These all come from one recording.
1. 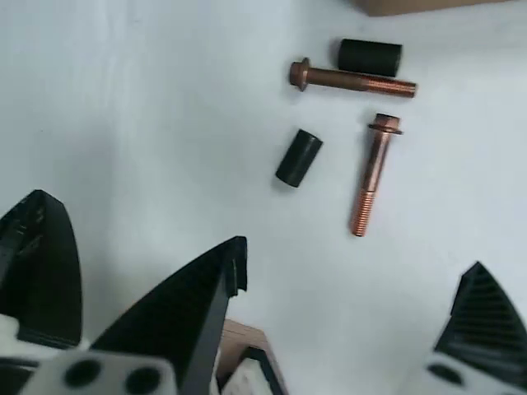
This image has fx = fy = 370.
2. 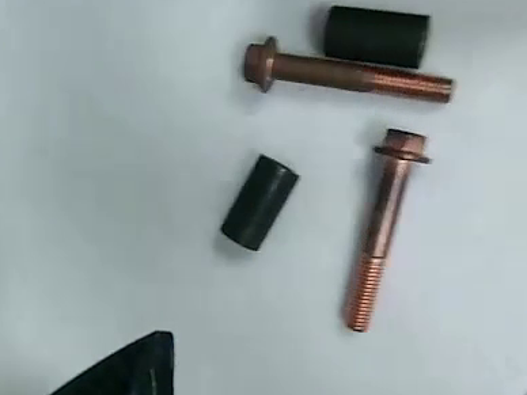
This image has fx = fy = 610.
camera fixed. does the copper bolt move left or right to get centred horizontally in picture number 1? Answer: Left.
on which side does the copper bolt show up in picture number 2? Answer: Right.
